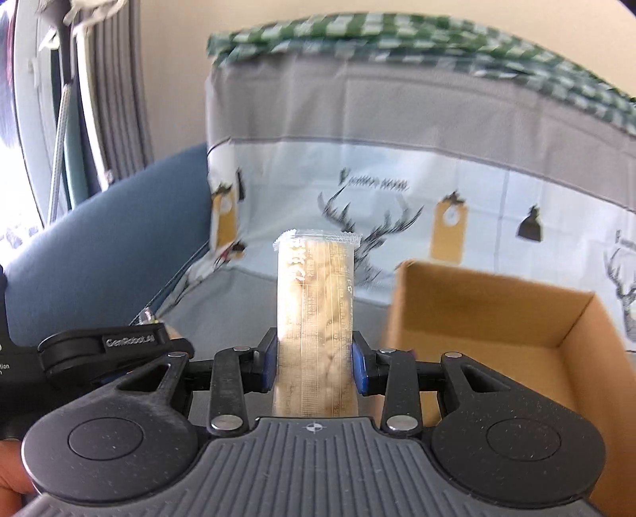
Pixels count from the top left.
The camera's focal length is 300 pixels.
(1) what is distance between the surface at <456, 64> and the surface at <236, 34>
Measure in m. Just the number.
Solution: 0.428
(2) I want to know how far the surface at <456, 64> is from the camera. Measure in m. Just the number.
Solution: 0.400
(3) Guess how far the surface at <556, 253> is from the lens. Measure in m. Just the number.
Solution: 0.438
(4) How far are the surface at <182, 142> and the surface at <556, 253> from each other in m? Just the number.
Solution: 1.042
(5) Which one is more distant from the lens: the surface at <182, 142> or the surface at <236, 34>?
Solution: surface at <182, 142>
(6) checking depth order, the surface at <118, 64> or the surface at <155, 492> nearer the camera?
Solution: surface at <155, 492>
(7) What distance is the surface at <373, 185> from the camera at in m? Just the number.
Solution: 0.517
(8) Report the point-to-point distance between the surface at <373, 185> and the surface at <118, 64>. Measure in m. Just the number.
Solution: 0.855
